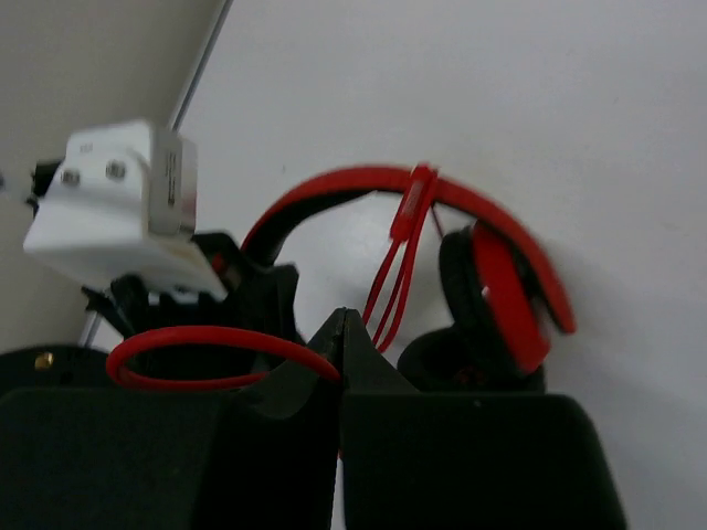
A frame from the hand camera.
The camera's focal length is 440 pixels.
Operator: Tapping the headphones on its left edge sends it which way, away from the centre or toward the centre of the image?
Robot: away from the centre
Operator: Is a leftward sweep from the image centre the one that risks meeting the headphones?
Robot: no
